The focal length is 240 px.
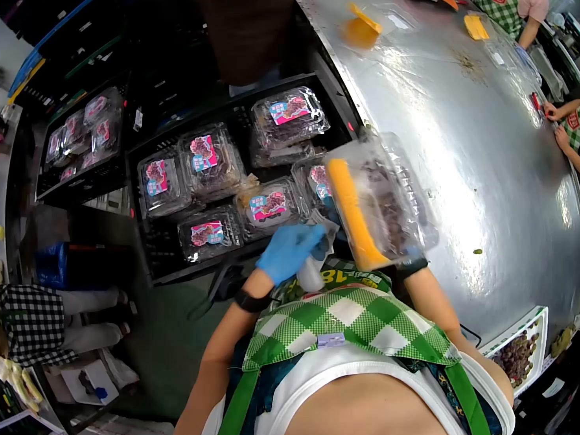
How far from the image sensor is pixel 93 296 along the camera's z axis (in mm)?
1051

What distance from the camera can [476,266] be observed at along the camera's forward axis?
19.15 inches

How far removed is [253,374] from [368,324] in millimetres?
124

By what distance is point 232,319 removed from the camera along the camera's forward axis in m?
0.33

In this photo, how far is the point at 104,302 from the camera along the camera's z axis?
1.16 meters

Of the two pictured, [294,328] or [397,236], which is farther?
[397,236]

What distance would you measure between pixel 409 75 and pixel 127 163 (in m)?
0.86

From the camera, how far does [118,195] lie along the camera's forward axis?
1.12 m

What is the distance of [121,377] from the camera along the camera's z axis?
1.09m

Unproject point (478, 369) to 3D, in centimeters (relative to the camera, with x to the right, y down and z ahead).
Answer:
(17.3, 13.6, 13.7)

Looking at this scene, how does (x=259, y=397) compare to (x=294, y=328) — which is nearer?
(x=259, y=397)

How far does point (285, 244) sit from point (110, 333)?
1.60 metres

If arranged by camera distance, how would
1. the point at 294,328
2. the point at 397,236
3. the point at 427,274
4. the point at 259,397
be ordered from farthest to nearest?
the point at 427,274
the point at 397,236
the point at 294,328
the point at 259,397

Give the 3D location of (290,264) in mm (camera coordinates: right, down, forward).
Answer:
(1, 61, 310)

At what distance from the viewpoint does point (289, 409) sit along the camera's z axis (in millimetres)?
157

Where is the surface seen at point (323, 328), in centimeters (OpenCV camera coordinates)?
(3.4, 11.3, 22.8)

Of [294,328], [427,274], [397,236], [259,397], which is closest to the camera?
[259,397]

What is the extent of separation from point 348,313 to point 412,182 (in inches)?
6.64

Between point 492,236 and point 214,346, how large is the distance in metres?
0.72

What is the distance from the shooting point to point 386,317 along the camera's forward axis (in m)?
0.22

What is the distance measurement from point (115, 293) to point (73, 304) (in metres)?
0.34

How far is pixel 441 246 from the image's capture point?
0.50 metres
